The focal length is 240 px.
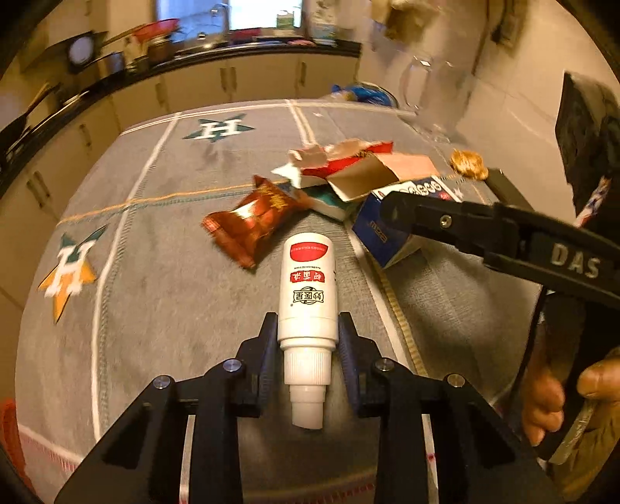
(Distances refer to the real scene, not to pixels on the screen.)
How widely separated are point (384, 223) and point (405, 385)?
0.076 m

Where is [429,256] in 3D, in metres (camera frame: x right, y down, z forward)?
(0.101, -0.001, 0.180)

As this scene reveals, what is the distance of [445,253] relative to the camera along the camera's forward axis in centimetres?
18.3

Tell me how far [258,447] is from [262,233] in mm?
132

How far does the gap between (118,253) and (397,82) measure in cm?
107.8

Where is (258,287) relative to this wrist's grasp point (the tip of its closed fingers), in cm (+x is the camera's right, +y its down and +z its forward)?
(-3.2, -1.5, 2.2)

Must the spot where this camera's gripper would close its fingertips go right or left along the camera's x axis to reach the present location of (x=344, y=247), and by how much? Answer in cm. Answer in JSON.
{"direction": "right", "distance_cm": 2.8}

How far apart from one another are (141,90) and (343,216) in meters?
1.435

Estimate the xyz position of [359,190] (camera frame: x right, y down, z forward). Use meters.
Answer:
(0.034, -0.044, 0.149)

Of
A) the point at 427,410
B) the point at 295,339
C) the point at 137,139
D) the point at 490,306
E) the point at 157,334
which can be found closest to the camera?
the point at 427,410

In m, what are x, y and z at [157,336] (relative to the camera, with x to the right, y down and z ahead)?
(-0.095, 0.050, 0.123)

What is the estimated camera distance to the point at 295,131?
29.5cm

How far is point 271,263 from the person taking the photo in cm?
16.5

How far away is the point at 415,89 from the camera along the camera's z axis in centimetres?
32.6

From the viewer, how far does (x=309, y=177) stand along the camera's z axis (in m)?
0.170

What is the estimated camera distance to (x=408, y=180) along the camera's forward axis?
0.461 feet

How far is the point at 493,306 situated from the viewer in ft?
0.505

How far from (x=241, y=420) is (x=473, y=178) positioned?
15.18 inches

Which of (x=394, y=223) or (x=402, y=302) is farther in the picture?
(x=402, y=302)

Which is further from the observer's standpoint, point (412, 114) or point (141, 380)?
point (412, 114)

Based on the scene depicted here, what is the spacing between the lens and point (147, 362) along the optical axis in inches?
4.40

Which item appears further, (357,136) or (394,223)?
(357,136)

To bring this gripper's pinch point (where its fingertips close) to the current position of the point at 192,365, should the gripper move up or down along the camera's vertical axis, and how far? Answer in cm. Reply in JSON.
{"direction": "down", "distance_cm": 2.8}

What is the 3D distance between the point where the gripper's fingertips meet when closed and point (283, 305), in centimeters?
2.5

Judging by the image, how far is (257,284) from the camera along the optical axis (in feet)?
0.505

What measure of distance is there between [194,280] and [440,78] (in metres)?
0.447

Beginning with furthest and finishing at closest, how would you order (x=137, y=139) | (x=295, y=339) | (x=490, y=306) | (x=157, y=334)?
1. (x=137, y=139)
2. (x=490, y=306)
3. (x=157, y=334)
4. (x=295, y=339)
